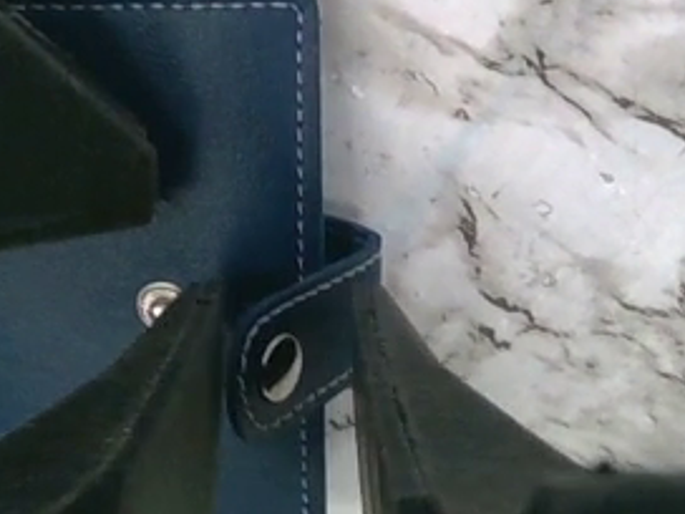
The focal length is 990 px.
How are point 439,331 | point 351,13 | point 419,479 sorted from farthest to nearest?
point 439,331 → point 351,13 → point 419,479

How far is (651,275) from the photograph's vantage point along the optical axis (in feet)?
0.56

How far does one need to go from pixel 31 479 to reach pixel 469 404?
0.137 feet

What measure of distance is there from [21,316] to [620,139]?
0.335 feet

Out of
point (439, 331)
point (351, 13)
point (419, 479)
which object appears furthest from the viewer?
point (439, 331)

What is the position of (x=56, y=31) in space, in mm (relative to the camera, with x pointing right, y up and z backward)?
(-43, 34, -144)

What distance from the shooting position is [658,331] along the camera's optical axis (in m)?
0.17

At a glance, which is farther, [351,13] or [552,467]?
[351,13]

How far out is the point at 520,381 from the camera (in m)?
0.18

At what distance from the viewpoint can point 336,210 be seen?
0.561ft

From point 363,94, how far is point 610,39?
0.132ft

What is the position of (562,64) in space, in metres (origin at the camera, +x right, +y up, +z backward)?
(0.035, 0.031, -0.157)

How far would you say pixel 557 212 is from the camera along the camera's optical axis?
0.548 ft

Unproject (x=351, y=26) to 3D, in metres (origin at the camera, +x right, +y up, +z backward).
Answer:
(0.001, 0.037, -0.158)

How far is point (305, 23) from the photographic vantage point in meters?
0.14

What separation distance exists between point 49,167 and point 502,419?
0.228ft

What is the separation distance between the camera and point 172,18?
0.14 metres

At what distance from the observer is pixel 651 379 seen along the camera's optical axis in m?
0.18

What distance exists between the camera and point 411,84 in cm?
16.1

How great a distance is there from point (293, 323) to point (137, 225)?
0.03 m

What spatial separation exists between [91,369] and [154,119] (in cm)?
4.5

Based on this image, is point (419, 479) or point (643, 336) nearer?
point (419, 479)

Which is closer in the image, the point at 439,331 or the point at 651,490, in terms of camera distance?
the point at 651,490
